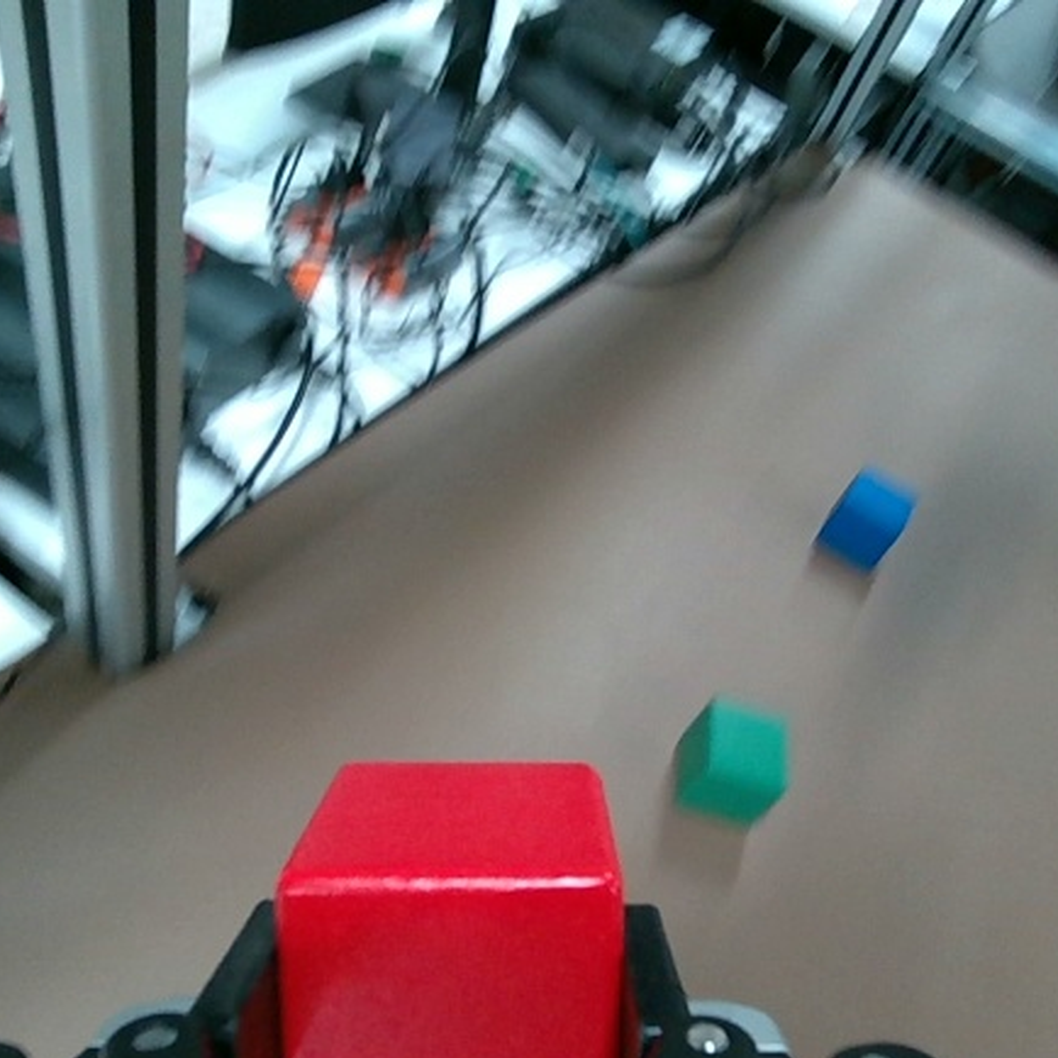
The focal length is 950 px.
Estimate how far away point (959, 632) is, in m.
0.756
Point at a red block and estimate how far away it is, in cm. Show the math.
Pixel: (449, 891)
Endpoints: (281, 966), (620, 966)
Size in the image = 620 - 281 = 339 px
True size ≈ 4.7 cm
Depth = focal length · true size / size in the image = 950 · 4.7 / 339 = 13.2 cm
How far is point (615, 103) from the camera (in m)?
1.140
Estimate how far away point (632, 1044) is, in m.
0.125
